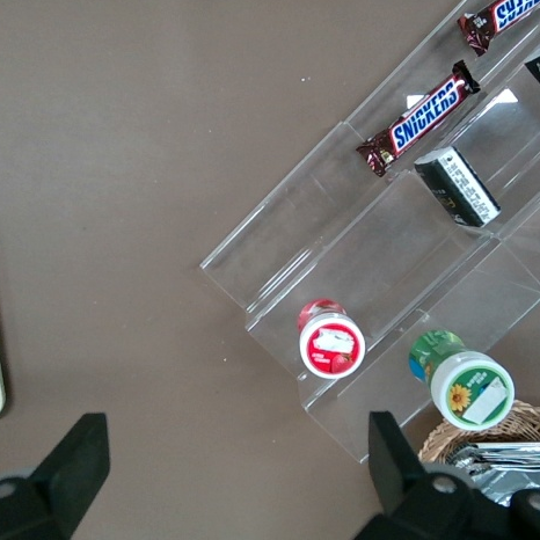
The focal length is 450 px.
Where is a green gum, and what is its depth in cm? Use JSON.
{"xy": [464, 381], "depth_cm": 31.5}
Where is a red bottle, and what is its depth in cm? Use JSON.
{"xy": [331, 337], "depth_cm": 37.5}
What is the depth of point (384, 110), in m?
0.518
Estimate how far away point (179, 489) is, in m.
0.582
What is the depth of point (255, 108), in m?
0.519
